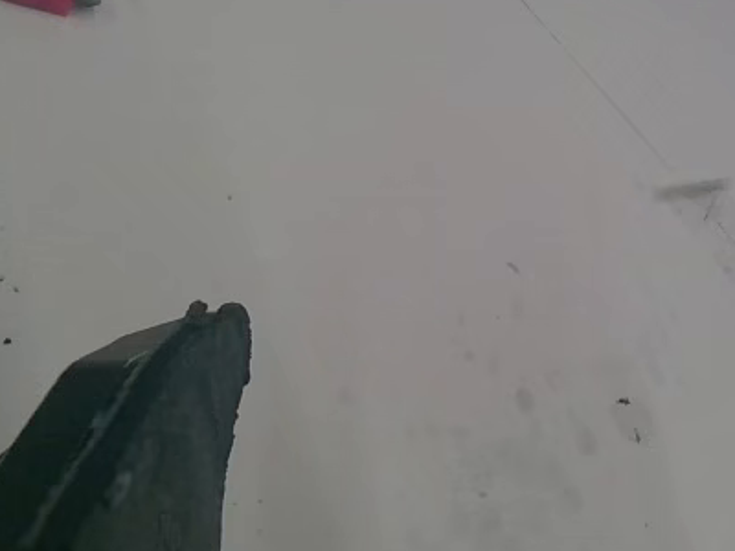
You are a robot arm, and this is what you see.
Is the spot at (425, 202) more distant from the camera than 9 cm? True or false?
true
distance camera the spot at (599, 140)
around 26.6 cm
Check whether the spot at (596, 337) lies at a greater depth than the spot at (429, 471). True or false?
true
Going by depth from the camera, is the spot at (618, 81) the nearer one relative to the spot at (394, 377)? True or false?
false
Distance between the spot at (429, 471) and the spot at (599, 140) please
around 15.4 cm
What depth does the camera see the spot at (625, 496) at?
around 19.8 cm
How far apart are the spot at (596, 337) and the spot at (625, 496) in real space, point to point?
around 4.8 cm
